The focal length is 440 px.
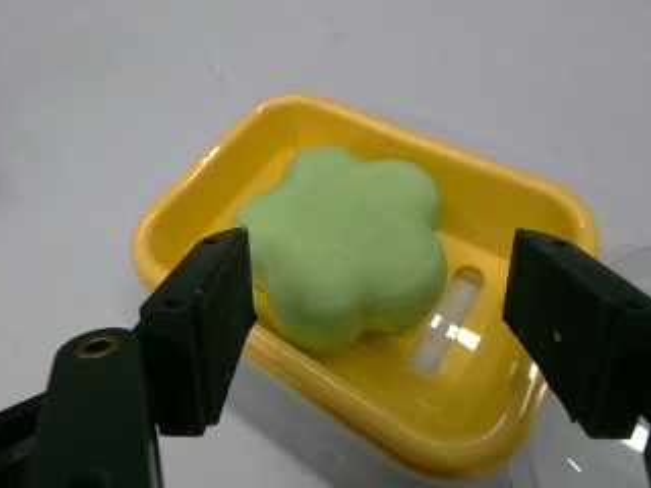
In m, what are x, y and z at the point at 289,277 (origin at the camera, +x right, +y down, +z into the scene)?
(-0.009, 0.009, 0.116)

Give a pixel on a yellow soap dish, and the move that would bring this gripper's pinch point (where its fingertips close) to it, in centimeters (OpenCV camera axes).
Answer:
(529,194), offset (5.0, -2.2, 2.2)

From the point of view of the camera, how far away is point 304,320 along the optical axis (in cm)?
11.5

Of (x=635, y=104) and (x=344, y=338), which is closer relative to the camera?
(x=344, y=338)

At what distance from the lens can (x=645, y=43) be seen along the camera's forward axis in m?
0.21

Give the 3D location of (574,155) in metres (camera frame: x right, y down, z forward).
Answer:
(0.105, -0.037, 0.182)

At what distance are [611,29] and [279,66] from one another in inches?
6.91

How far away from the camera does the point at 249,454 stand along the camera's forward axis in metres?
0.14

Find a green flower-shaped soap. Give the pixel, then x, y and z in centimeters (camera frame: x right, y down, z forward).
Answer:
[348,245], at (0.6, 0.0, 11.8)

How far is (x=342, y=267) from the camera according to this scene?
11.5cm

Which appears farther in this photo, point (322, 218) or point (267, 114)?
point (267, 114)

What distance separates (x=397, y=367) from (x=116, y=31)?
0.27 metres

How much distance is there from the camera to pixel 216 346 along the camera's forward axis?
0.244 feet

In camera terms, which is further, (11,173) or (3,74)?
(3,74)

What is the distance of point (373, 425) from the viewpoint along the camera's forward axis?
10.4 cm

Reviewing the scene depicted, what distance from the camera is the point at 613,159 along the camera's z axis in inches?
7.03

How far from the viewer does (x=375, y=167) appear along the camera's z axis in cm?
13.3

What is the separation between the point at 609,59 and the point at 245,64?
18.7 centimetres

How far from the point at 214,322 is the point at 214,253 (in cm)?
1.6
